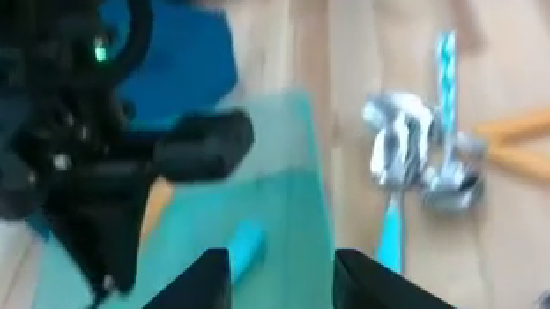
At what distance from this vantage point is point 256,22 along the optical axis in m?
0.625

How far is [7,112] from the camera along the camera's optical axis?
0.235 m

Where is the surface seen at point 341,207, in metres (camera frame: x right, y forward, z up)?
(0.046, 0.411, -0.038)

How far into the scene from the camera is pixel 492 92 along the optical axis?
0.452 meters

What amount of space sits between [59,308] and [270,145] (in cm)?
20.7

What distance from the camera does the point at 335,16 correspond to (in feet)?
1.933

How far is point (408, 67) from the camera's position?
50.1 centimetres

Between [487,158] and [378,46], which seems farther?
[378,46]

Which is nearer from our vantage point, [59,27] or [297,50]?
[59,27]

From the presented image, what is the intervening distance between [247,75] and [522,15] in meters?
0.246

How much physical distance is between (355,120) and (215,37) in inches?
5.67

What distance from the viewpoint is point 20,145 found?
0.225 meters

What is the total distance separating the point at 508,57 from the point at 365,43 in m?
0.126

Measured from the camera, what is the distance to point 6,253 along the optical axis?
1.536ft

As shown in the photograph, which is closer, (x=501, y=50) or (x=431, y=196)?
(x=431, y=196)

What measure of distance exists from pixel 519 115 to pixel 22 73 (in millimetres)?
334

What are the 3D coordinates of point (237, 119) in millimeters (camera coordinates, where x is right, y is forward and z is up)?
(-19, 275, 17)

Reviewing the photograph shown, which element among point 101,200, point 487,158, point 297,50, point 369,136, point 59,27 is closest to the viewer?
point 59,27

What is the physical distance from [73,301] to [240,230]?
0.447 ft

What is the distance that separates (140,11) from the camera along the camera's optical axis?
26.7cm

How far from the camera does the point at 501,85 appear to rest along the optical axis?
45.4cm

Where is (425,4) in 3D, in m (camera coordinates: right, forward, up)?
(0.141, 0.560, 0.142)

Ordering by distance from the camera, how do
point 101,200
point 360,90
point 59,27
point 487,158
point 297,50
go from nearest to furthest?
point 59,27 < point 101,200 < point 487,158 < point 360,90 < point 297,50
